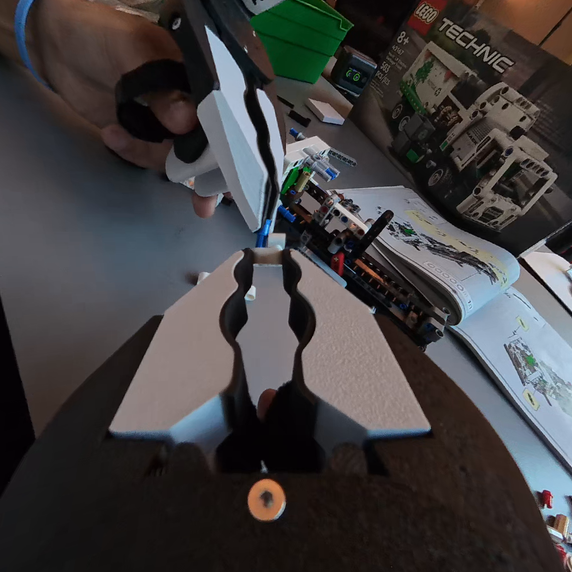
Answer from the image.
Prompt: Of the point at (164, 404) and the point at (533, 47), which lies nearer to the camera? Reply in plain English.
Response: In the comparison between the point at (164, 404) and the point at (533, 47), the closer to the camera is the point at (164, 404).

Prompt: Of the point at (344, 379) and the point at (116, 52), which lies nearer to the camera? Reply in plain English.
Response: In the comparison between the point at (344, 379) and the point at (116, 52), the closer to the camera is the point at (344, 379).

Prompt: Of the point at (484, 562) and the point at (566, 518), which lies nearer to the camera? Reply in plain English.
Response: In the comparison between the point at (484, 562) and the point at (566, 518), the closer to the camera is the point at (484, 562).

